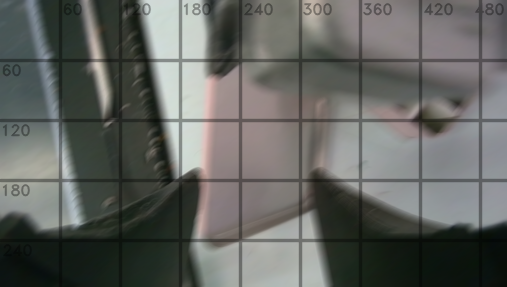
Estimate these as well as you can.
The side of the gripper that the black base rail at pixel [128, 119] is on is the left.
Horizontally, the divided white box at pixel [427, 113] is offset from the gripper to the right.
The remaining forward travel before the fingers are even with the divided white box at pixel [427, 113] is 17 centimeters.
